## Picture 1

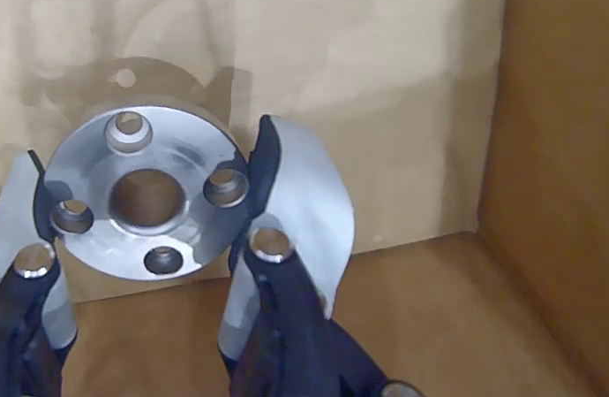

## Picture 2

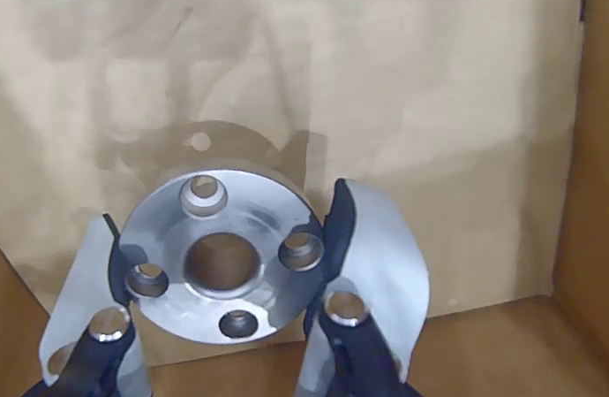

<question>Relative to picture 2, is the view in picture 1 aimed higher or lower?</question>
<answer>lower</answer>
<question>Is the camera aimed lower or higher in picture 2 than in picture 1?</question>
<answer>higher</answer>
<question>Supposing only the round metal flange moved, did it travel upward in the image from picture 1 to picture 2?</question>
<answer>no</answer>
